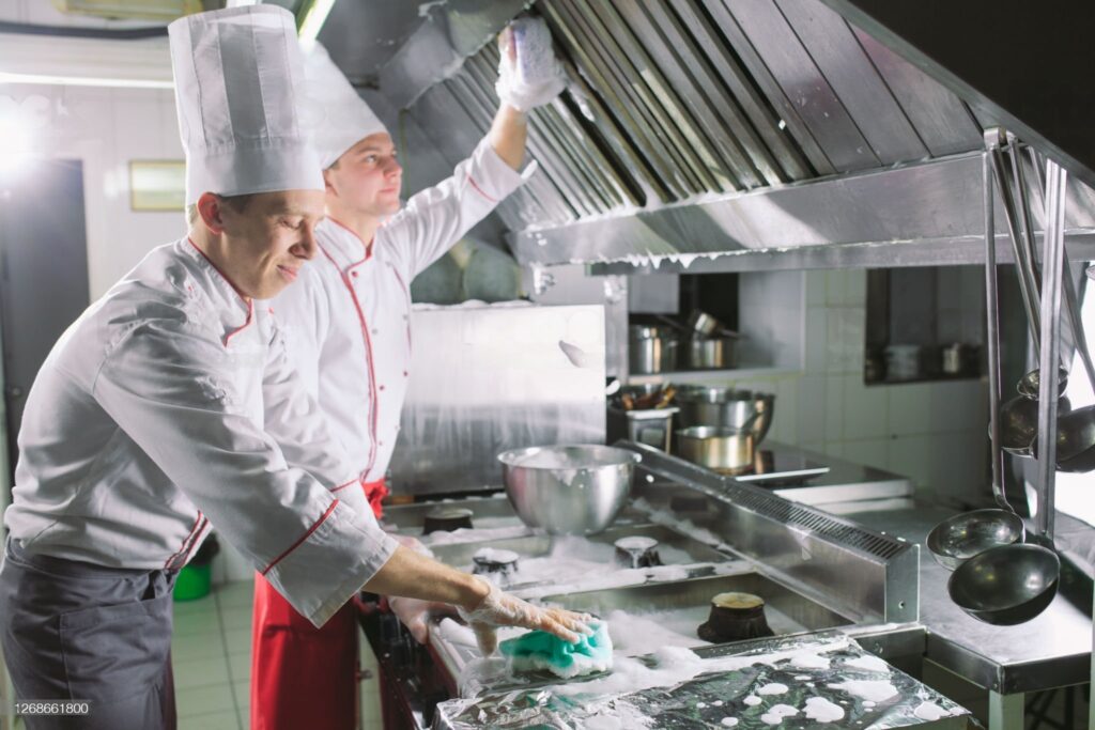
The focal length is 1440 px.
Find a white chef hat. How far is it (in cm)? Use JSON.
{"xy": [242, 102], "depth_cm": 215.6}
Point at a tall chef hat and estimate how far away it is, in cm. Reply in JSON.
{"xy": [334, 108], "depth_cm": 282.6}
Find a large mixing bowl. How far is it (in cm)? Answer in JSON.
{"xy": [568, 486], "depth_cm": 258.4}
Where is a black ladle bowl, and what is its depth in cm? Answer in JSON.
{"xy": [1006, 584], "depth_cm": 160.3}
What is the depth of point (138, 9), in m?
2.88
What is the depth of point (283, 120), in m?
2.19
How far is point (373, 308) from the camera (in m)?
2.91
